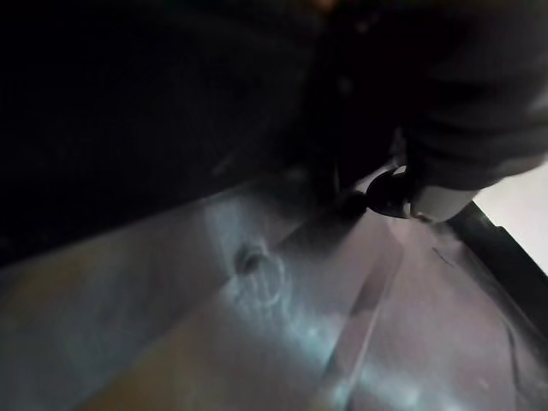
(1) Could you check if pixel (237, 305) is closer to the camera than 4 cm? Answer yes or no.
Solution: no
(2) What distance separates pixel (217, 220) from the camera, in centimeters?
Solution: 8.1 cm
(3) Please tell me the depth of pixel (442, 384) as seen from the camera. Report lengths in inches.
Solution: 3.9 in
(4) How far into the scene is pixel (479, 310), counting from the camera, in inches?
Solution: 5.1 in
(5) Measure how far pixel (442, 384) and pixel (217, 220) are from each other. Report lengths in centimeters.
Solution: 10.6 cm
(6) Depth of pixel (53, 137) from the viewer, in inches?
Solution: 1.8 in
